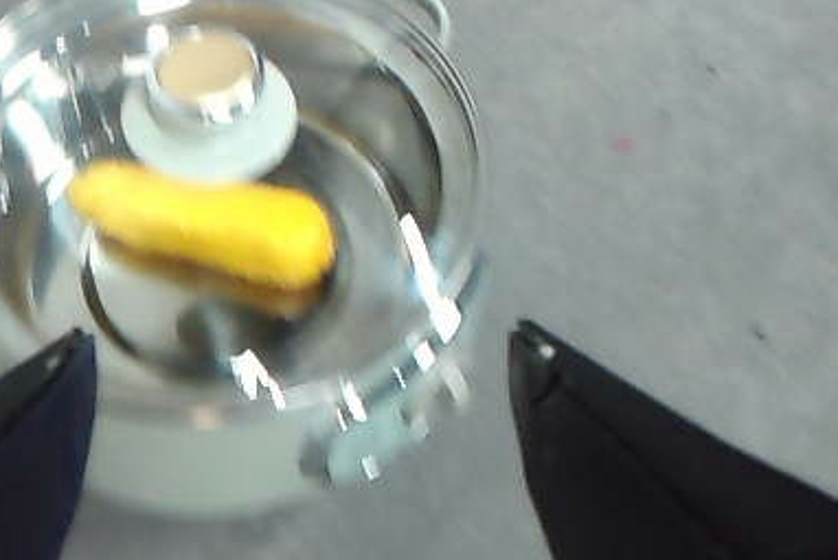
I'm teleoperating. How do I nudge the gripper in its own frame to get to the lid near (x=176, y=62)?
left: 49 mm, then down: 30 mm, then forward: 263 mm
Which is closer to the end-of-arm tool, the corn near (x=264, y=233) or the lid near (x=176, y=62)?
lid
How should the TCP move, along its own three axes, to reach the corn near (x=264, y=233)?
left: 18 mm, then down: 132 mm, then forward: 323 mm
